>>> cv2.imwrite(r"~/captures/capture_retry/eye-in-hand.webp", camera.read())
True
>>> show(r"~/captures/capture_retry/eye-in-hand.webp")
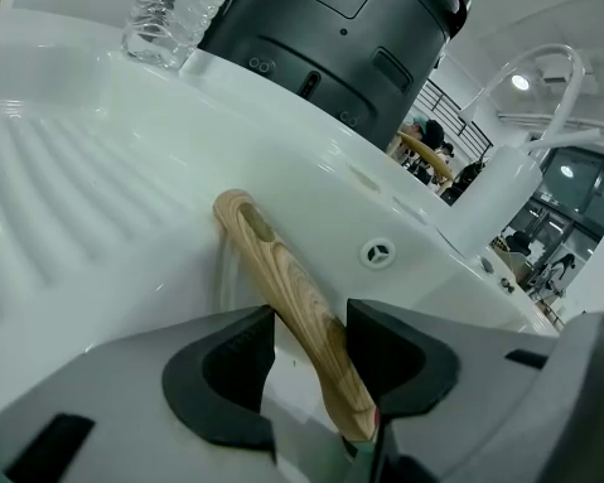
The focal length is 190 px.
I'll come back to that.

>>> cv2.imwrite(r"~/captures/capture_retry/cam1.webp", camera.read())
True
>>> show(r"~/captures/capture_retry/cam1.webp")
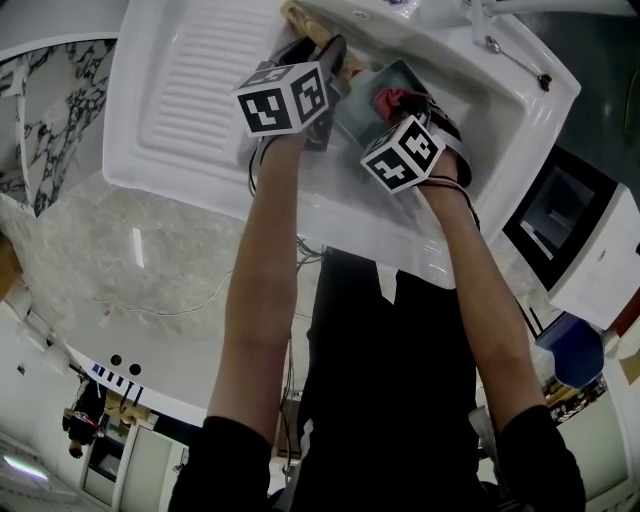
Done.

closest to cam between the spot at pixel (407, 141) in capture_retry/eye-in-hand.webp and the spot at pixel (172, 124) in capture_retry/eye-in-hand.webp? the spot at pixel (172, 124) in capture_retry/eye-in-hand.webp
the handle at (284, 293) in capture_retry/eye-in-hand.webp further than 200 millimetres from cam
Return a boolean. false
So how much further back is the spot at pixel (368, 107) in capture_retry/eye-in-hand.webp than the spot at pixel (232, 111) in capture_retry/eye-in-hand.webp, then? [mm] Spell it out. two hundred seventy-six millimetres
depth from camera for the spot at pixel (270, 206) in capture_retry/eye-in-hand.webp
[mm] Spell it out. one hundred twenty-five millimetres
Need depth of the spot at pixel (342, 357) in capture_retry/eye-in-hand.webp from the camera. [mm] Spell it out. ninety-four millimetres
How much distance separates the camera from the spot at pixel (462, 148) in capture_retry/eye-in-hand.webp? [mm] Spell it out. five thousand twenty-two millimetres
